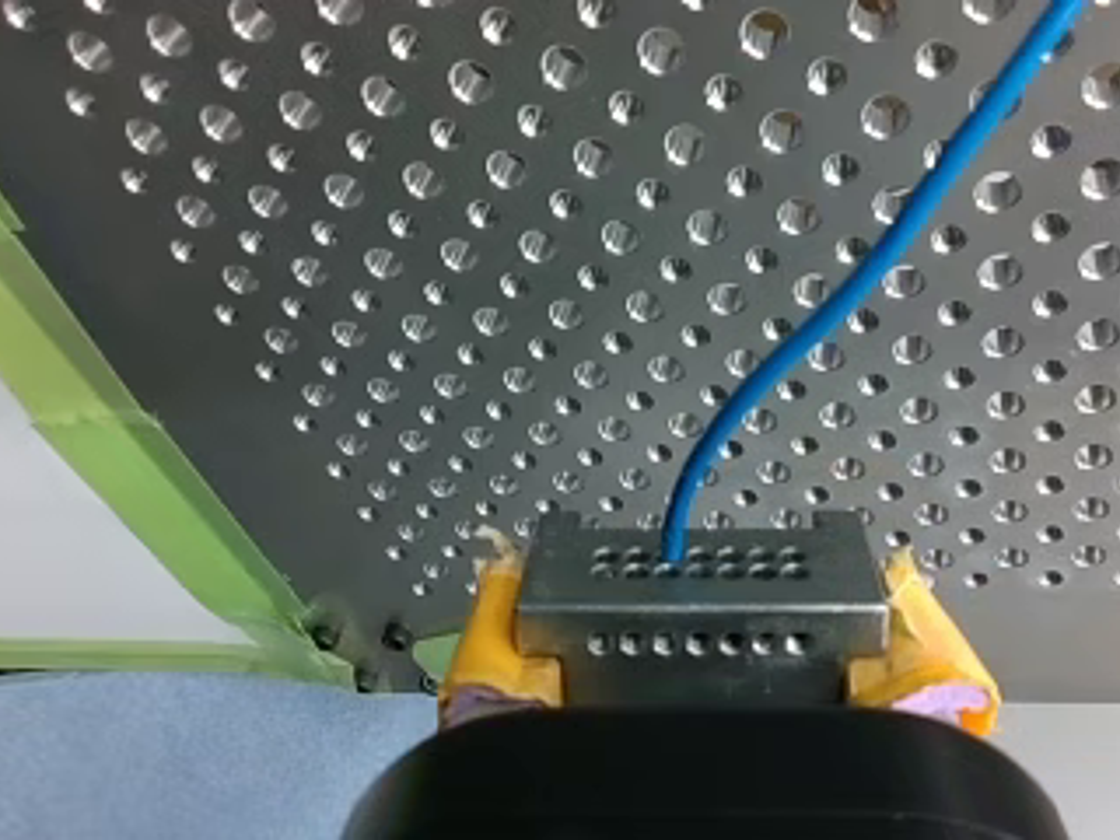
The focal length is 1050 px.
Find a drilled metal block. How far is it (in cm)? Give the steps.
Pixel: (733, 628)
Opposite edges: (519, 607), (883, 607)
Size in pixels = 883 − 519 = 364 px
True size ≈ 3.9 cm
Distance = focal length × true size ÷ size in pixels = 1050 × 3.9 ÷ 364 = 11.2 cm
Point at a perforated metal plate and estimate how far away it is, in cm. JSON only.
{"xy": [435, 236], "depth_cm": 24.6}
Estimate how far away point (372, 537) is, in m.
0.343
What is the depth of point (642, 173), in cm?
22.5
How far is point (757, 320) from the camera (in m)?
0.251
